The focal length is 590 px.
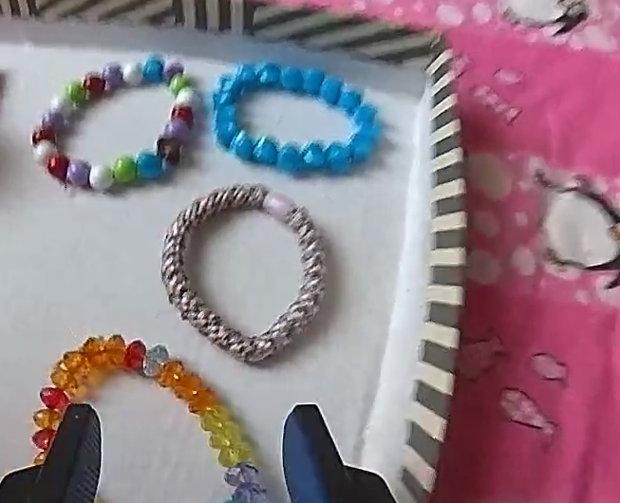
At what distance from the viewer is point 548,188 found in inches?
9.02

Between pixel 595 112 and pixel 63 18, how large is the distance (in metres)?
0.251

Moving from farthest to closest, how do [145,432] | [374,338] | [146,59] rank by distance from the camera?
[146,59] > [374,338] > [145,432]

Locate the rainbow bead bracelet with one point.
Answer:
(149, 447)

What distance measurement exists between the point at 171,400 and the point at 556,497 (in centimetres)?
12.7

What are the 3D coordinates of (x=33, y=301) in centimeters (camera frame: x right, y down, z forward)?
(-9.2, 1.7, 18.0)

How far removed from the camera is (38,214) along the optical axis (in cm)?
19.9

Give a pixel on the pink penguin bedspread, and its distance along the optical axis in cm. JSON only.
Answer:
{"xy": [605, 134], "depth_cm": 24.7}

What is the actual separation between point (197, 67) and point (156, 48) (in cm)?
2.2

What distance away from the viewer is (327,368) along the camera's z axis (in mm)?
179

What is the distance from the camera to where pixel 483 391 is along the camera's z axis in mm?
181

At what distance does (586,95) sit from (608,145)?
0.029 m

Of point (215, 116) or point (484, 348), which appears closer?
point (484, 348)

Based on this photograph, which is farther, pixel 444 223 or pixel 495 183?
pixel 495 183

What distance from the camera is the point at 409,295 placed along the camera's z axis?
0.622 feet

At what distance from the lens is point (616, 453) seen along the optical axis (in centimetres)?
17.4

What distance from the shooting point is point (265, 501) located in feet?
0.489

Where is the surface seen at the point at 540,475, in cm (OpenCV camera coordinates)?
(7.7, 6.9, 16.8)

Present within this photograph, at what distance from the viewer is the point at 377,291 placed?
0.195 metres
